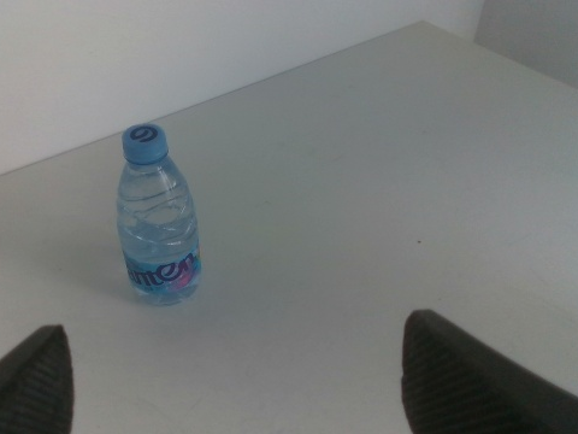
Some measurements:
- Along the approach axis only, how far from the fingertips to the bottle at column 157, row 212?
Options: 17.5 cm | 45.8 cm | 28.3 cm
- 28.3 cm
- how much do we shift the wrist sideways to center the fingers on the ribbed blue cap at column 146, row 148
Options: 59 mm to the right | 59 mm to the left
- 59 mm to the left
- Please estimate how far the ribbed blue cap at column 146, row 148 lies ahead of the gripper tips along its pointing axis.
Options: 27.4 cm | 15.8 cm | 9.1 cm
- 27.4 cm
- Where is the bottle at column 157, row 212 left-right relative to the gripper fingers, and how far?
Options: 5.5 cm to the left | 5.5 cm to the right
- 5.5 cm to the left
